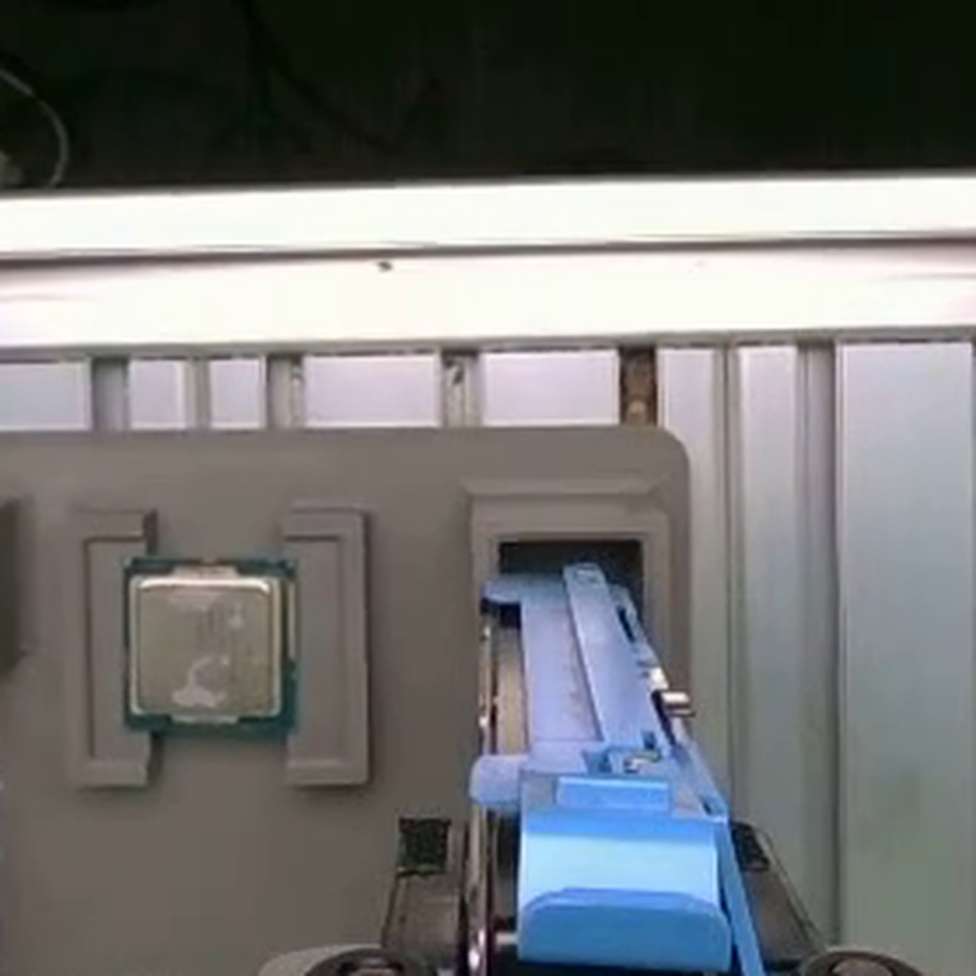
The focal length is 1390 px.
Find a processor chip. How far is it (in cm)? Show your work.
Pixel: (208, 624)
Opposite edges: (127, 645), (288, 645)
Size in the image = 288 - 127 = 161 px
Physical size: about 3.4 cm
Depth = focal length * physical size / size in the image = 1390 * 3.4 / 161 = 29.4 cm
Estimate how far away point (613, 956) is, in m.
0.116
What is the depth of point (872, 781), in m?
0.314
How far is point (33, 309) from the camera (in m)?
0.313
